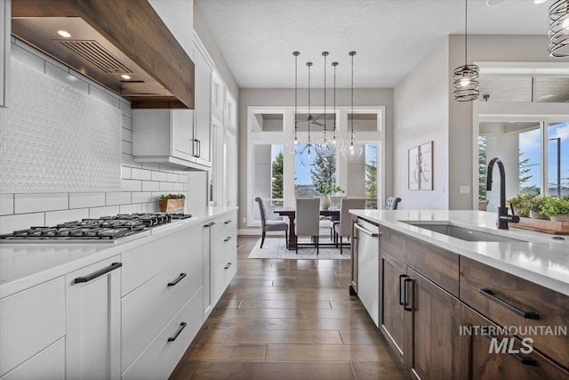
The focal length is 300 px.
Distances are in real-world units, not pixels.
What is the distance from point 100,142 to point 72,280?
1281mm

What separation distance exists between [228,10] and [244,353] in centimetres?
396

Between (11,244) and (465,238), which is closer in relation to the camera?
(11,244)

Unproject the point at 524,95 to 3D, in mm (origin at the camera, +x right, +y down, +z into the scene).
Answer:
(3831, -1507, 4797)

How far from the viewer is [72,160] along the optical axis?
5.26 feet

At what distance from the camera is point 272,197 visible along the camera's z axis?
707cm

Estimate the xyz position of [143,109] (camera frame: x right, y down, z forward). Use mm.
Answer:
(-1051, -604, 2238)

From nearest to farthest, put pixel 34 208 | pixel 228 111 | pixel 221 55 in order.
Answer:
pixel 34 208 → pixel 221 55 → pixel 228 111

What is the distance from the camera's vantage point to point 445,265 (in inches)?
47.2

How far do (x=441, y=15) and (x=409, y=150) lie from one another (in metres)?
2.55

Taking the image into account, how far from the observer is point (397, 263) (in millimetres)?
1722

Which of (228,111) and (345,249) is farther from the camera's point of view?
(228,111)

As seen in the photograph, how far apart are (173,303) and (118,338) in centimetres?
51

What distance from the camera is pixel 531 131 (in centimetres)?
488

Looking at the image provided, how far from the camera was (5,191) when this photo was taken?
120 cm

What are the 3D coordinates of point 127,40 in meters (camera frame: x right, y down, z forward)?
(-0.68, -0.65, 1.31)

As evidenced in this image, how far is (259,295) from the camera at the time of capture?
118 inches

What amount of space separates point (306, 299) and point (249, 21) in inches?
146

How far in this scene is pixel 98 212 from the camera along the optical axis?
1.82 metres

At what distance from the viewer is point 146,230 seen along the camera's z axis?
1.41 metres

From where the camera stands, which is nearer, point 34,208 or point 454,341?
point 454,341

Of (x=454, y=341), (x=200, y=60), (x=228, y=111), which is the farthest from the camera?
(x=228, y=111)

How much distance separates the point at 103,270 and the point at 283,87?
21.2ft
